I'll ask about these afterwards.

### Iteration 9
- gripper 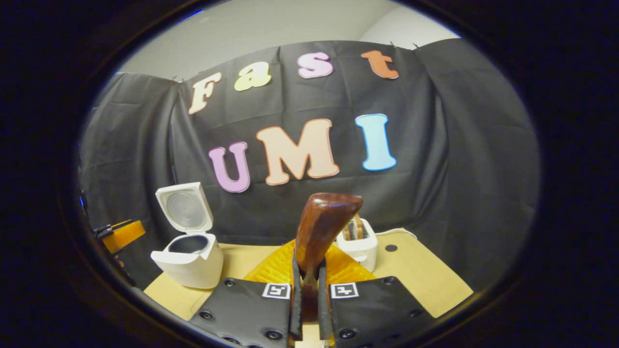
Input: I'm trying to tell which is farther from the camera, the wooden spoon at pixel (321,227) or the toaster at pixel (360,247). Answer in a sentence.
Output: The toaster, it's more distant.

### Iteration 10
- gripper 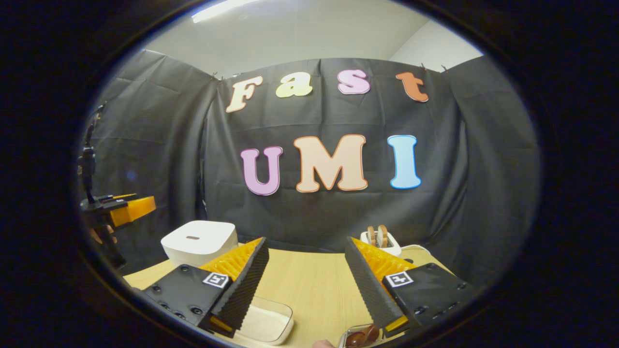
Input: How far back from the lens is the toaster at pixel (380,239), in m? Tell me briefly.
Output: About 0.473 m from the camera.
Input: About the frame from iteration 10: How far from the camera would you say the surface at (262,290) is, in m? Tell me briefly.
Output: 0.370 m, roughly.
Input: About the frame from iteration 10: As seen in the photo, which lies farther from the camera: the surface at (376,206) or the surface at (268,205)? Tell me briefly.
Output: The surface at (268,205), by depth.
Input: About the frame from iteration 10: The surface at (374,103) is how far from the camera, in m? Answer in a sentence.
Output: I'd say 0.737 m.
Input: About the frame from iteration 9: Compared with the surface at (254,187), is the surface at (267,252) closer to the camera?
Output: yes
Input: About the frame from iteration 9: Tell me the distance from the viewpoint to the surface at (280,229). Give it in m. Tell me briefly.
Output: Approximately 0.798 m.
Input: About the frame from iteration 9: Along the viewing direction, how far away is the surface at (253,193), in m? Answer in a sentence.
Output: I'd say 0.774 m.
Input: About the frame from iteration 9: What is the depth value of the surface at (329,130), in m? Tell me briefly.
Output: Roughly 0.707 m from the viewpoint.
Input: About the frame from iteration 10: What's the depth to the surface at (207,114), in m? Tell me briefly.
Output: About 0.847 m from the camera.
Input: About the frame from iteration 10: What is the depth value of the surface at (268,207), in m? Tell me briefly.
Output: About 0.840 m from the camera.
